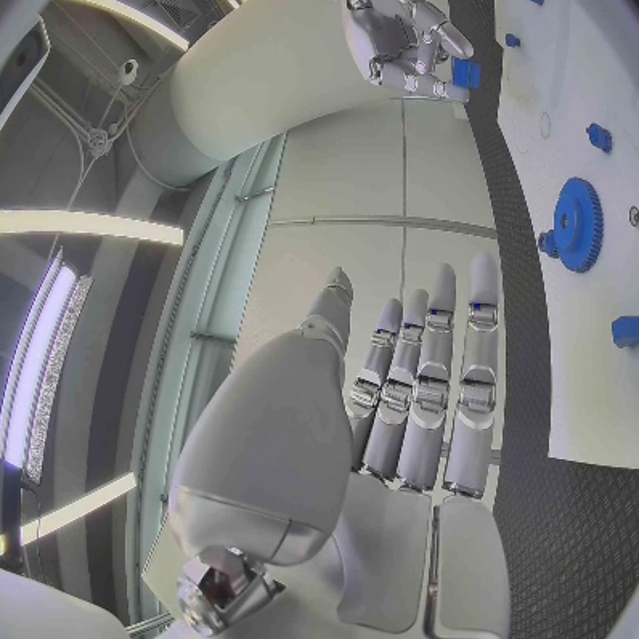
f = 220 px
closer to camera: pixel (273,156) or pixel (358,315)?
I'd say pixel (358,315).
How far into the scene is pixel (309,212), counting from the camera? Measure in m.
Roughly 1.25 metres from the viewpoint.
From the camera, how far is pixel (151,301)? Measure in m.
Looks like 1.54 metres.
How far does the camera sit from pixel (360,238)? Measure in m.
It's about 1.09 metres away.
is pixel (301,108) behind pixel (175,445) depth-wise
no
